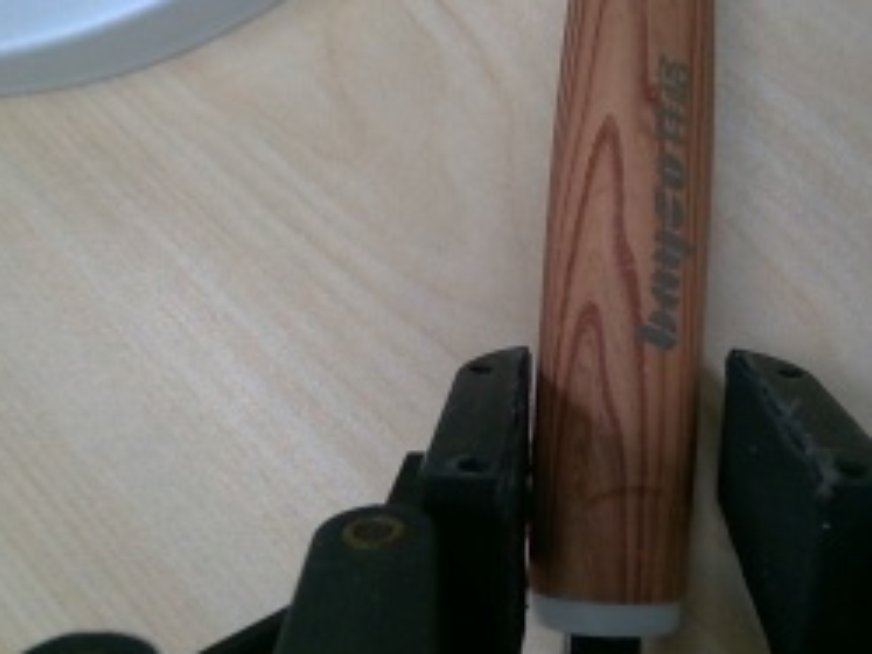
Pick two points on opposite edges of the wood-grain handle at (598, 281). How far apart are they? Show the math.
Real size: about 1.9 cm
Endpoints: (543, 278), (700, 288)
Size in the image = sqrt((700 - 543)^2 + (288 - 278)^2) = 157 px
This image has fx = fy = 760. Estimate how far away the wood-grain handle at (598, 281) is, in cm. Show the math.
Distance from the camera = focal length * real size / size in the image = 760 * 1.9 / 157 = 9.2 cm
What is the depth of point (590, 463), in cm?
8.6
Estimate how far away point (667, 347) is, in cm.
8.7
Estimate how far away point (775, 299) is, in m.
0.115
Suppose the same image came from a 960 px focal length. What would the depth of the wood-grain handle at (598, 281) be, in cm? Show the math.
Distance from the camera = focal length * real size / size in the image = 960 * 1.9 / 157 = 11.6 cm
